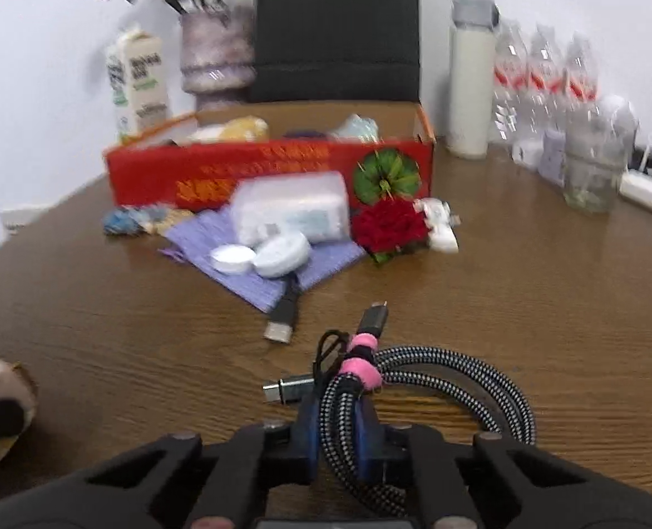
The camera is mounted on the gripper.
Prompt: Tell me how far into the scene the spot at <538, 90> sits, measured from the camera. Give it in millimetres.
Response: Approximately 567 millimetres.

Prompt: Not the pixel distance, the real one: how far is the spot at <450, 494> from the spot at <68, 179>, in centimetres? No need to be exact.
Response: Approximately 114 centimetres.

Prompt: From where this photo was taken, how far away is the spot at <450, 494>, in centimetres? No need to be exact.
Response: Approximately 6 centimetres.

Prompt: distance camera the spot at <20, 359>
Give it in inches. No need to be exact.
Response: Approximately 9 inches.

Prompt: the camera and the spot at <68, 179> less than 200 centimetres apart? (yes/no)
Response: Yes.

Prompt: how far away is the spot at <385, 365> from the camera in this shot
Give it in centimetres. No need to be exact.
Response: Approximately 17 centimetres.

